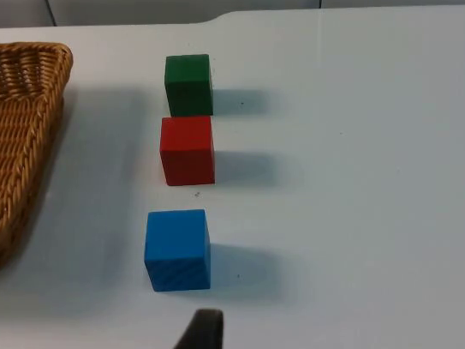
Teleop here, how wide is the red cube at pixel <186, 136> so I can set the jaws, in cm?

5.0

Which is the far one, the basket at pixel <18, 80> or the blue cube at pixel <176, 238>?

basket

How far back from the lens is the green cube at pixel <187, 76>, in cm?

56.8

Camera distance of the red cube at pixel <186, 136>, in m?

0.504

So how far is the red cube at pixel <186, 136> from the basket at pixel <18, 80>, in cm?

24.3

